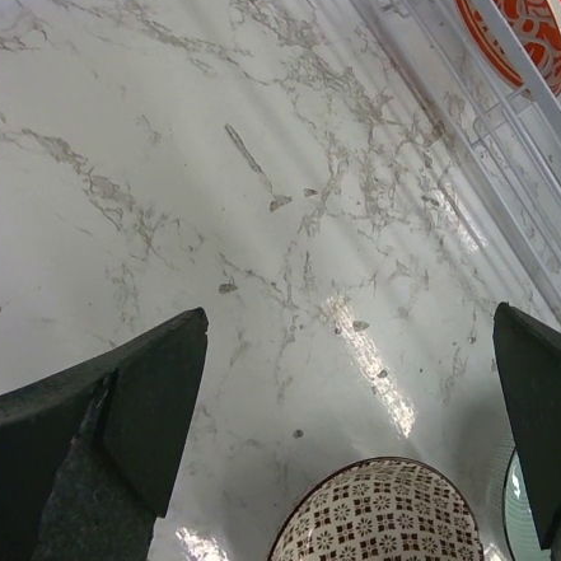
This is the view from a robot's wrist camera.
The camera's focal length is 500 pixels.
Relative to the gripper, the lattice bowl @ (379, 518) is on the right.
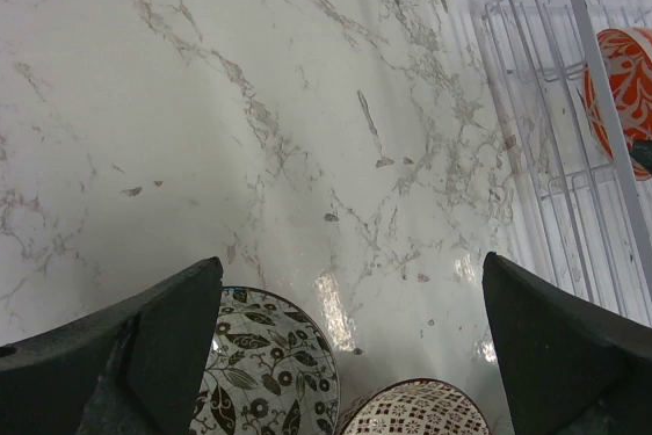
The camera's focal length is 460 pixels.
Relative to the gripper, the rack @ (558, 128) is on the right.
